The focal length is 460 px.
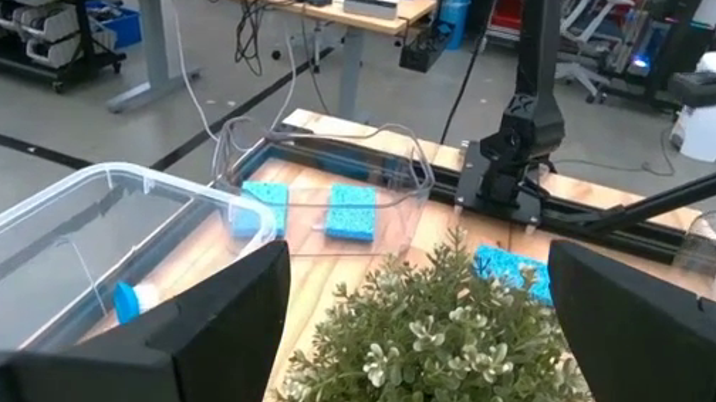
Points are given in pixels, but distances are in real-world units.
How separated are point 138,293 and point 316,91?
2696mm

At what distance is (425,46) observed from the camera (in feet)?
6.368

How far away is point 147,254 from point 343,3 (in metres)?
1.680

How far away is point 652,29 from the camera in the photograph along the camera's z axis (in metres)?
3.425

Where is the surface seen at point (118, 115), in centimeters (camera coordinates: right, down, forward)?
(-128.2, -46.0, 251.1)

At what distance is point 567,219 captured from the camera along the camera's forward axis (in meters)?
0.649

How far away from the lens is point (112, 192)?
1.406 ft

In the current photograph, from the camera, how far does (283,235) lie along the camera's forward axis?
1.922ft

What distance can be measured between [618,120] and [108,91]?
11.462 ft

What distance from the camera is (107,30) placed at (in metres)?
2.833

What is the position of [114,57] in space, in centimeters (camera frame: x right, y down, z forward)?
(-151.7, -89.8, 290.2)

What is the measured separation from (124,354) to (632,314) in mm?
77

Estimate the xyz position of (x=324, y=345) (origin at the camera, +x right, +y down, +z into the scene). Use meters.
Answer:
(-0.020, 0.089, 0.287)

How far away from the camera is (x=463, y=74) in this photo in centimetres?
367.5

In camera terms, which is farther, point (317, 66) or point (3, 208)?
point (317, 66)

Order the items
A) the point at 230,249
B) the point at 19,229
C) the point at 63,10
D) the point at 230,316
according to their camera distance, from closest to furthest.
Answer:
the point at 230,316 → the point at 19,229 → the point at 230,249 → the point at 63,10

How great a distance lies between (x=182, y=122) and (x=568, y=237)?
7.563 ft

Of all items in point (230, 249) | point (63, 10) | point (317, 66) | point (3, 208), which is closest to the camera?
point (230, 249)

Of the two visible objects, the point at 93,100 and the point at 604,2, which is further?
the point at 604,2

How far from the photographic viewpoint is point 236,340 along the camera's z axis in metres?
0.077

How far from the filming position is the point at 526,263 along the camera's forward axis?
576 millimetres

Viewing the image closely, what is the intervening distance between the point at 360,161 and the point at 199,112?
2.149 metres

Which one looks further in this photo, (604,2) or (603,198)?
(604,2)
